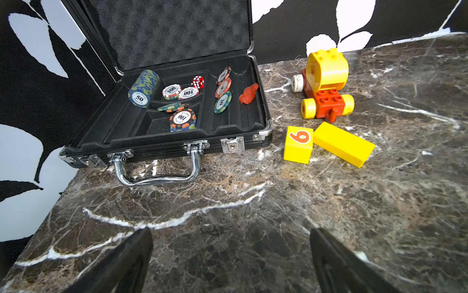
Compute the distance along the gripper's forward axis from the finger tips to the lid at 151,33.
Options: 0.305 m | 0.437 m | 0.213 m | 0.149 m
0.305 m
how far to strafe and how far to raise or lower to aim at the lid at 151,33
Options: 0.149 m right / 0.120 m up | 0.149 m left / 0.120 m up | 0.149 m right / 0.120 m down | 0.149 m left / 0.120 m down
0.149 m left / 0.120 m up
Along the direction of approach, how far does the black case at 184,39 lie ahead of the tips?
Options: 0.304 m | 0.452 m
0.304 m
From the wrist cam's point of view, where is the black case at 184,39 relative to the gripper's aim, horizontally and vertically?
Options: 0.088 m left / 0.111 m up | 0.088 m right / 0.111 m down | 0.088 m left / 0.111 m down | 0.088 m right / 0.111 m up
0.088 m left / 0.111 m up
